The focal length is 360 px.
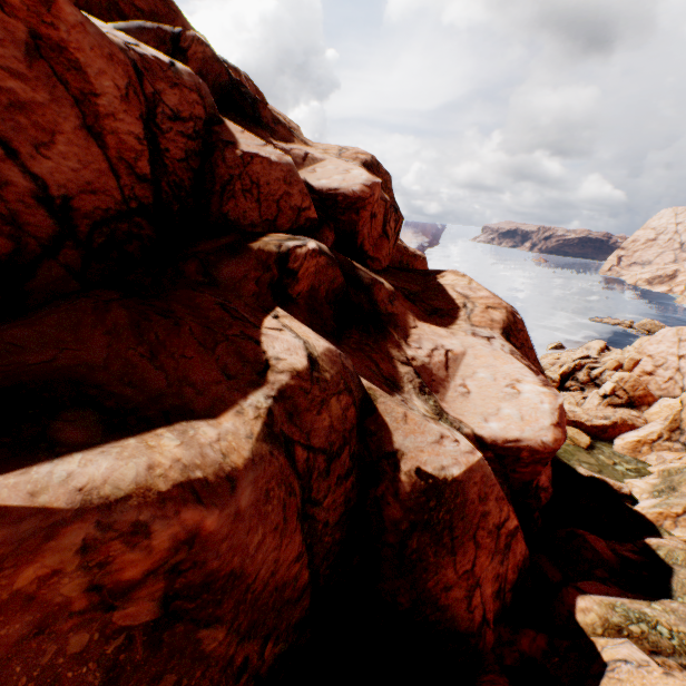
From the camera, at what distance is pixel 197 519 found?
17.8 feet

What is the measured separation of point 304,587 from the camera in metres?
9.33

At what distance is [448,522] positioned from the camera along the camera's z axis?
10782 mm

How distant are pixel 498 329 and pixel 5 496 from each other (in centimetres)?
2026

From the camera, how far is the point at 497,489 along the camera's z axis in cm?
1205

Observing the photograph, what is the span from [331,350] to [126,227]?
33.5ft

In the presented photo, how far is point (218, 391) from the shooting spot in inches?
331

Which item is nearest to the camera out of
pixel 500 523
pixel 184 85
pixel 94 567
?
pixel 94 567

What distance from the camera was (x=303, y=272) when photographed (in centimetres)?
1431

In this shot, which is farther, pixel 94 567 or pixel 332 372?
pixel 332 372

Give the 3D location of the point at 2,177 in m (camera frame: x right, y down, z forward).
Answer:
(-10.04, -4.88, 10.39)

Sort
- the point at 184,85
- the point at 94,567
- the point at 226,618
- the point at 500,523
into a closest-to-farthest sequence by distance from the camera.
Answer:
the point at 94,567
the point at 226,618
the point at 500,523
the point at 184,85

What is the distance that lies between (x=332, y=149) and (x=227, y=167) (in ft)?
43.7

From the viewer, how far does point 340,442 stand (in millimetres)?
10515

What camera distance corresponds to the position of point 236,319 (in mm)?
11069

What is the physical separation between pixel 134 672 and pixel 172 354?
5943mm

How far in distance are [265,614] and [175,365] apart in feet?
19.4

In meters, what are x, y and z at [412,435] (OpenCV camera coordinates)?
(2.28, 3.05, 11.70)

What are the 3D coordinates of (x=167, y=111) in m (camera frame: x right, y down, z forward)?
(-7.49, -9.87, 15.13)

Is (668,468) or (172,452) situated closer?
(172,452)

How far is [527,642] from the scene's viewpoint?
1206 centimetres

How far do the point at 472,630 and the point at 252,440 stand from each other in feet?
31.9

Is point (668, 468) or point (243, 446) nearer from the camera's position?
point (243, 446)
